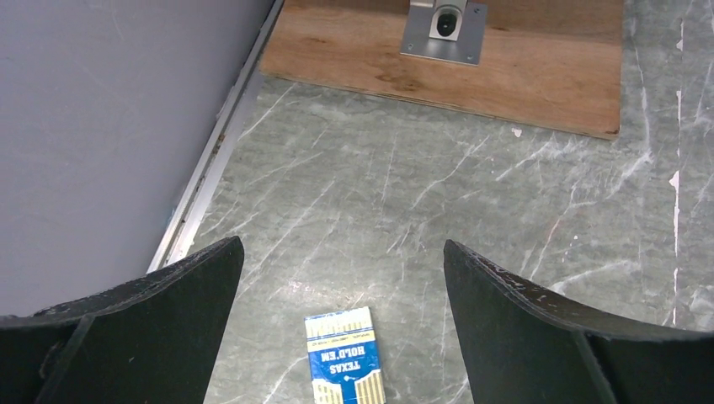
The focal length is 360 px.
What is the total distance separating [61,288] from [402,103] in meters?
0.404

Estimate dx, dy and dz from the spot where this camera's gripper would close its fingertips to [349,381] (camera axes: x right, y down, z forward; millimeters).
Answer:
(0, 146, 184)

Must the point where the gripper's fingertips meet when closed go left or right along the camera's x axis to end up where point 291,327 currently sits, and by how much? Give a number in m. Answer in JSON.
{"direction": "left", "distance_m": 0.060}

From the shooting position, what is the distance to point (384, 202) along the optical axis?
410 mm

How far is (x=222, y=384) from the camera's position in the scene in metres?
0.358

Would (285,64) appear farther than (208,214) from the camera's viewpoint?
Yes

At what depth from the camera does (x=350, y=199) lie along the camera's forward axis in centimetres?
41.4

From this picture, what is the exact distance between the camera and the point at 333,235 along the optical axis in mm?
401

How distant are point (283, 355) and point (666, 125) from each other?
507 mm

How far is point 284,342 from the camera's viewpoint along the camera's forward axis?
36.7 cm

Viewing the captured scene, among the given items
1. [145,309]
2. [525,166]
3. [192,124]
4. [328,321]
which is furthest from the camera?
[192,124]

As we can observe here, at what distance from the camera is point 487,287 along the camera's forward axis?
100 millimetres

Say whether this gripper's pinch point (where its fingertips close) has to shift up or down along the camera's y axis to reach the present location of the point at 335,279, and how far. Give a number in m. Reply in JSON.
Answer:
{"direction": "down", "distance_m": 0.062}

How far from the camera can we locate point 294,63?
1.522ft

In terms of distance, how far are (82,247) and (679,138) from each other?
652 millimetres

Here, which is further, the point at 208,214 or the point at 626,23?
the point at 626,23

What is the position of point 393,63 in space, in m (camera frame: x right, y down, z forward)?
(0.047, -0.177, 0.456)

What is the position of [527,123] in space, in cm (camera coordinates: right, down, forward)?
(20.3, -9.6, 42.9)

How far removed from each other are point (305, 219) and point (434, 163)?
16.1cm

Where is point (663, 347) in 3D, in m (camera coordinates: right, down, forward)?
(0.038, 0.018, 0.044)

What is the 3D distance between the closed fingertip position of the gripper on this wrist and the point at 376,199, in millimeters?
265

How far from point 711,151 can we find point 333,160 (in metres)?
0.433

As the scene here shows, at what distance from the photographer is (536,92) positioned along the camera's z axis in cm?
43.5

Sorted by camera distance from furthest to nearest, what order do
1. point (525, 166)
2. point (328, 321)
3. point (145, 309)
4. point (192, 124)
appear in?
point (192, 124) → point (525, 166) → point (328, 321) → point (145, 309)

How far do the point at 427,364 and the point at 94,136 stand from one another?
37.7 cm

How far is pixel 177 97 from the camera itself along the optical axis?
41.2 centimetres

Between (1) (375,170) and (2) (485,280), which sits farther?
(1) (375,170)
